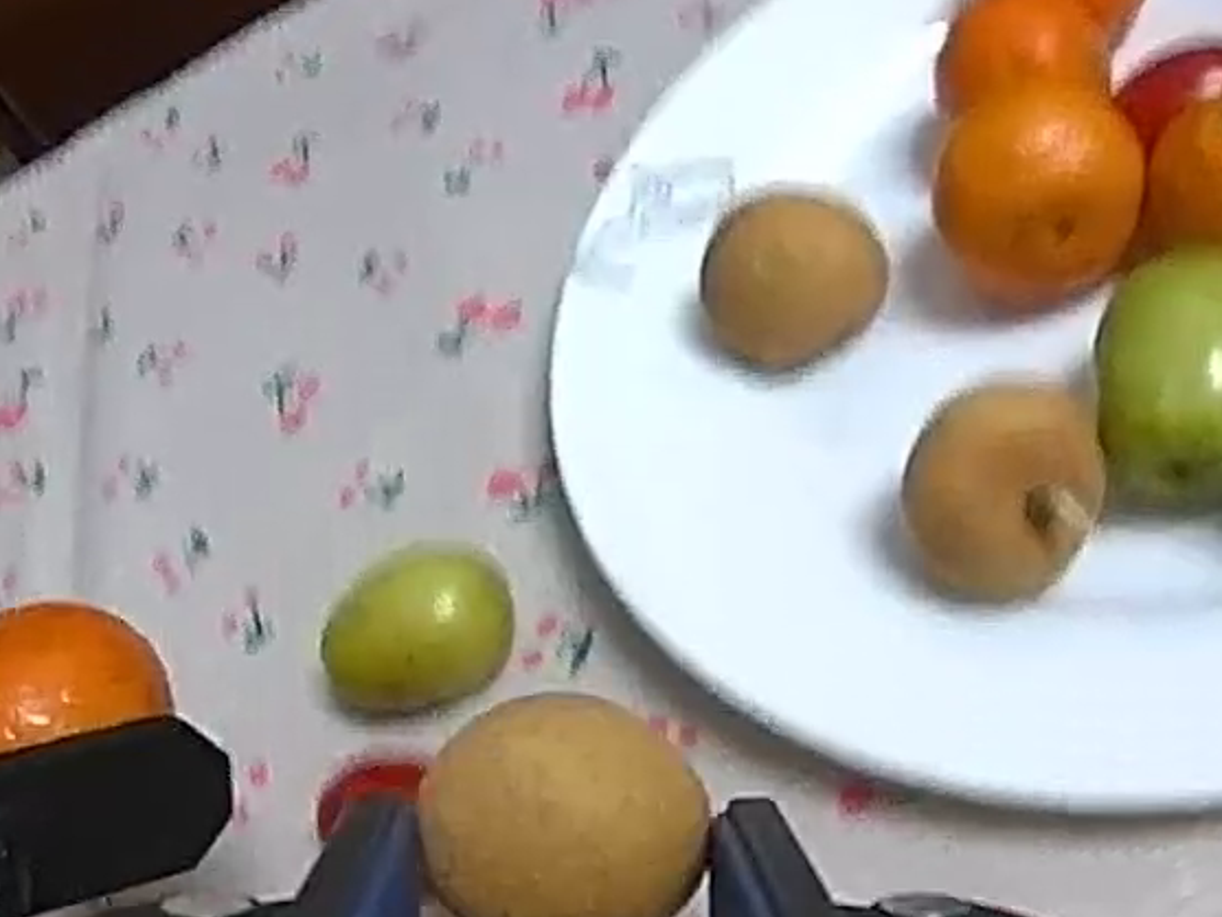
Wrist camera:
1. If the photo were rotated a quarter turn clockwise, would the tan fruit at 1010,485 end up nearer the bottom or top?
bottom
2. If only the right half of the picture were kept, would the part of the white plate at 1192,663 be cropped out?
no
